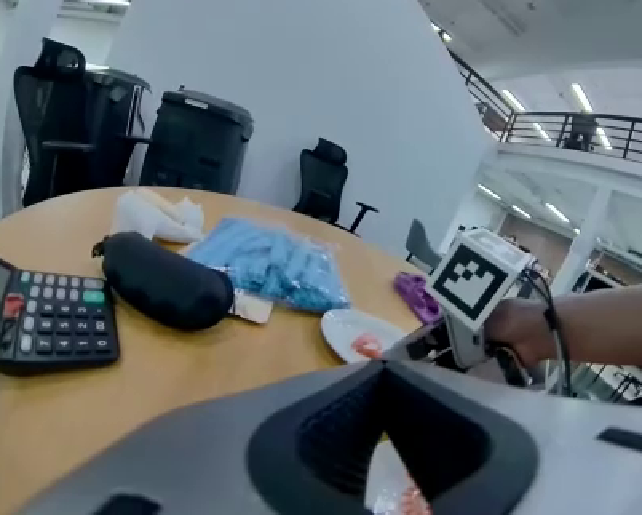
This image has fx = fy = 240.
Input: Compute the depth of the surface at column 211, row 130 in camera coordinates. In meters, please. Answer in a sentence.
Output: From where the picture was taken, the surface at column 211, row 130 is about 1.235 m away.
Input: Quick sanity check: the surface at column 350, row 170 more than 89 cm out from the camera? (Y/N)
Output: Y
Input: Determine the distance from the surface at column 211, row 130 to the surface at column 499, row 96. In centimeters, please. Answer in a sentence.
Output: The segment joining the surface at column 211, row 130 and the surface at column 499, row 96 has a length of 472.1 cm.
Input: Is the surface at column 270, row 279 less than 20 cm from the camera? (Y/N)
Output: N
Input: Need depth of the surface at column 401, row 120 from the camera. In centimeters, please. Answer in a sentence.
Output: The surface at column 401, row 120 sits 206.6 cm from the camera.
